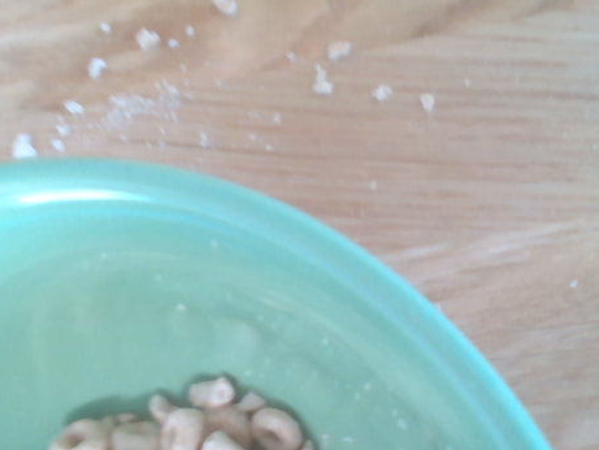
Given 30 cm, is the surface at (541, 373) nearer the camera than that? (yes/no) yes
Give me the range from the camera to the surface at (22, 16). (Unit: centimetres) Looks like 20.6 cm.
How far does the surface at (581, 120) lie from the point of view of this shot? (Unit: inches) Looks like 7.4 in.
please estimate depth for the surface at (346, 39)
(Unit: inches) The depth is 7.7 in.
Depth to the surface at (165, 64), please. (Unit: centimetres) 20.0 cm from the camera.
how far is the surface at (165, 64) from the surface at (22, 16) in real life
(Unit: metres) 0.040 m
